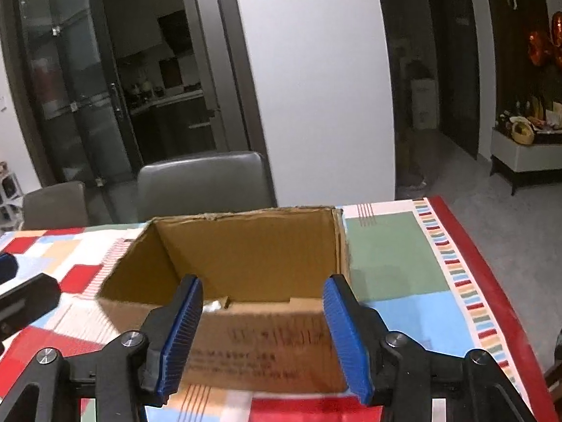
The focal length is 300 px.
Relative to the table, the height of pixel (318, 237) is 11.4 cm.
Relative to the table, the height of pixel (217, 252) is 10.0 cm.
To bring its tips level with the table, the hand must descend 22.7 cm.
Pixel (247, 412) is 0.0 cm above the table.
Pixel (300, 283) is 4.4 cm above the table.
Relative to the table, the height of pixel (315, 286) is 3.7 cm.
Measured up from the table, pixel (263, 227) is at 13.2 cm.
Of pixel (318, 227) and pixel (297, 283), pixel (297, 283) is lower.
